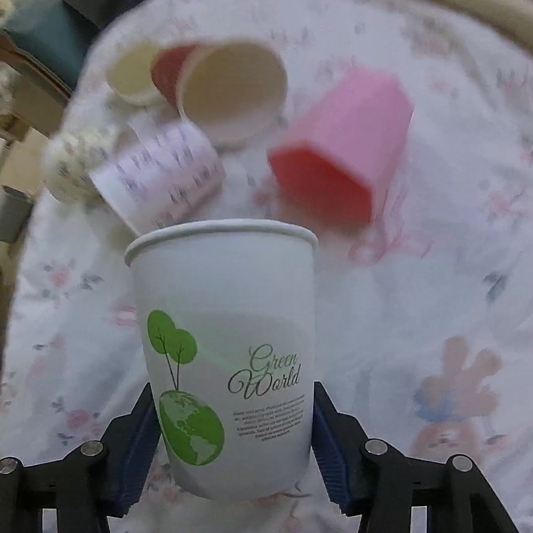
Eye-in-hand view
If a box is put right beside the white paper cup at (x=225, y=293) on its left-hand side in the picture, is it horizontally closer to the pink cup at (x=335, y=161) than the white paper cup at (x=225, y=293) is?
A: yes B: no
B
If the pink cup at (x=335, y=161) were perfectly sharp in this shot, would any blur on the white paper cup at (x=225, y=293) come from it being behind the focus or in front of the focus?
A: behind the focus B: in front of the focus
B
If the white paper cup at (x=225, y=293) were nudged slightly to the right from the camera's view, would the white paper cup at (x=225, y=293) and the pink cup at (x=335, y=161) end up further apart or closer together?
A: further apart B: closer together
B
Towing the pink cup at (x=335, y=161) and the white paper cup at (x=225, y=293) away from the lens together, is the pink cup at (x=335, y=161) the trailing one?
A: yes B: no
B
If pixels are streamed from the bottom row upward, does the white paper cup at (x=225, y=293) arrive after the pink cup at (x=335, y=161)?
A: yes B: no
B
